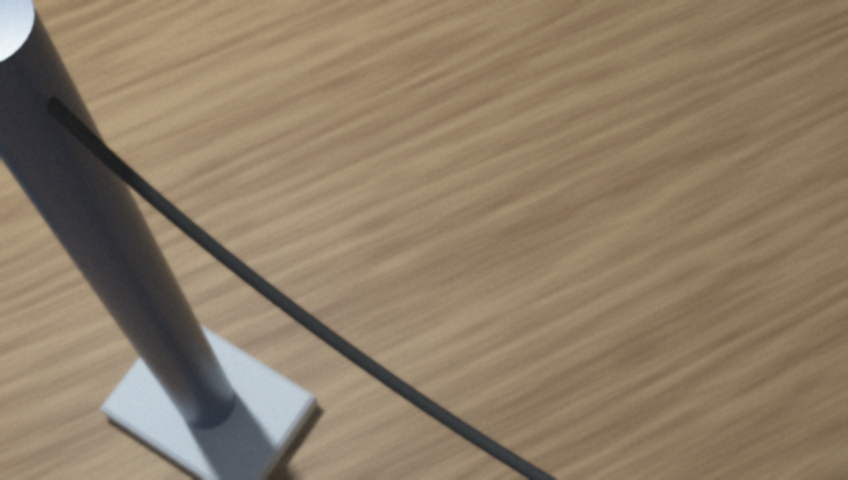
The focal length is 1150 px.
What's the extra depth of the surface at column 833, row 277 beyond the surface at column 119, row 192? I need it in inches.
9.4
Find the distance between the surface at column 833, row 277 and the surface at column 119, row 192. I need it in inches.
15.2
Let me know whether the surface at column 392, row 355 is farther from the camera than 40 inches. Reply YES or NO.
NO
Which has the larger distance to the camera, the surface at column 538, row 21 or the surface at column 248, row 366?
surface at column 538, row 21
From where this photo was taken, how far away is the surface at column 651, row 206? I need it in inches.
23.8
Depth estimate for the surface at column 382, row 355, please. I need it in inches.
22.5
